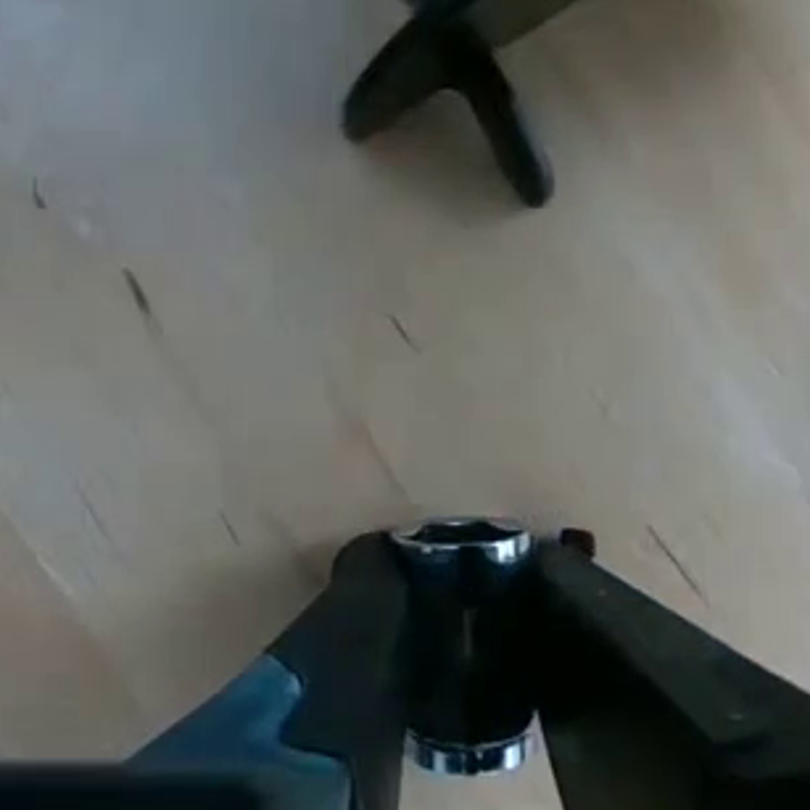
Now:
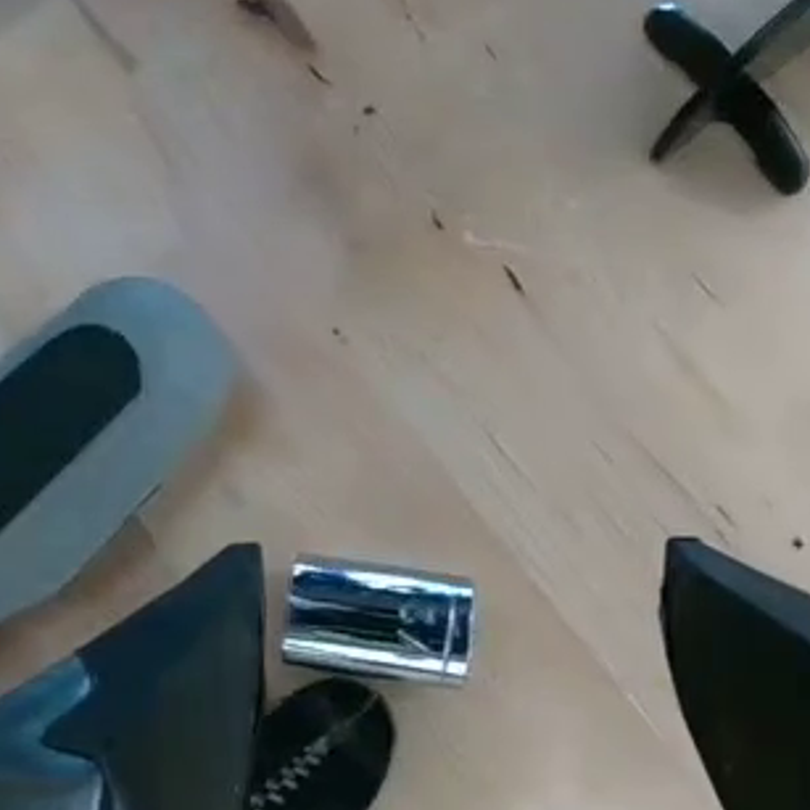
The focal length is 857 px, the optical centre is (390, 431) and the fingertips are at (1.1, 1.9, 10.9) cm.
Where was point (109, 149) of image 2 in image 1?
out of view
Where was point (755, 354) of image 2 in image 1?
[445, 410]
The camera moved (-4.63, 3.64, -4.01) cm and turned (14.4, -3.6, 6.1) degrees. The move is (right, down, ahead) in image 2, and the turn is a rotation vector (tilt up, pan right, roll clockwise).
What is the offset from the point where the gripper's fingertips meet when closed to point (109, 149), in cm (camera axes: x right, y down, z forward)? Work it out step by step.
Same point in image 1: out of view, so can't triangulate
Depth ≈ 14.6 cm
Right of the camera = (x - centre x) · depth / focal length = (109 - 390) · 14.6 / 857 = -4.8 cm
Down from the camera = (y - centre y) · depth / focal length = (149 - 431) · 14.6 / 857 = -4.8 cm
Offset = (right, down, depth) - fingertips = (-4.8, -4.8, 14.6) - (1.1, 1.9, 10.9) = (-5.9, -6.7, 3.7) cm
Between the fingers? no
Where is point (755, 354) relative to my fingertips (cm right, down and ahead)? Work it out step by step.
Same point in image 1: (445, 410)
Lens distortion: small
Corrected for the turn = (445, 410) rotated by (-14.4, 3.6, -6.1) degrees = (511, 620)
Shift in y = 620 - 354 = 266 px
Pixels from centre = 620 - 431 = 189 px
Depth = (focal length · move down - pixels from centre · move ahead) / shift = (857 · 3.64 - 189 · (-4.01)) / 266 = (3119.48 - (-757.89)) / 266 = 3877.37 / 266 = 14.6 cm
Right of the camera = (x - centre x) · depth / focal length = (755 - 390) · 14.6 / 857 = 6.2 cm
Down from the camera = (y - centre y) · depth / focal length = (354 - 431) · 14.6 / 857 = -1.3 cm
Offset = (right, down, depth) - fingertips = (6.2, -1.3, 14.6) - (1.1, 1.9, 10.9) = (5.1, -3.2, 3.7) cm
Between the fingers? no
